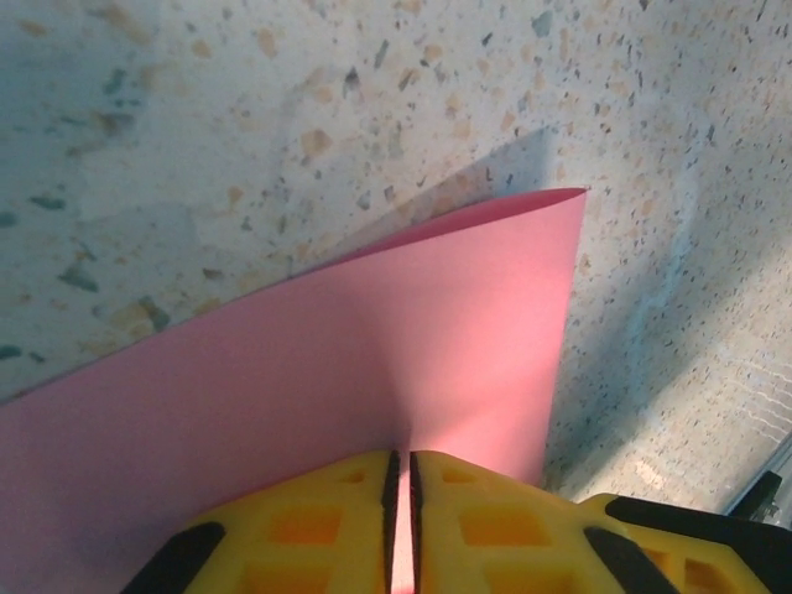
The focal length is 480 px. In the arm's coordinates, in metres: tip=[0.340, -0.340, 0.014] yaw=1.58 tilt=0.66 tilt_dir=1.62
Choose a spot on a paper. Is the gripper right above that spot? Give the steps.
Paper: pixel (371, 371)
Where the gripper would land: (402, 473)
Gap right in the image ≈ -0.007 m
Gap up in the image ≈ 0.027 m
Image right, in the arm's axes = (cos(yaw), sin(yaw)) = (cos(1.58), sin(1.58)) = (-0.009, 1.000)
Image up, in the arm's axes = (-sin(yaw), cos(yaw)) = (-1.000, -0.009)
Move = gap right × image right + gap up × image up = -0.007 × (-0.009, 1.000) + 0.027 × (-1.000, -0.009) = (-0.027, -0.007) m
Target = tip + move = (0.340, -0.340) + (-0.027, -0.007) = (0.313, -0.347) m
Distance to move = √((-0.027)² + (-0.007)²) = 0.028 m
Lined up (within 0.02 m)? 0.028 ≥ 0.02, so no
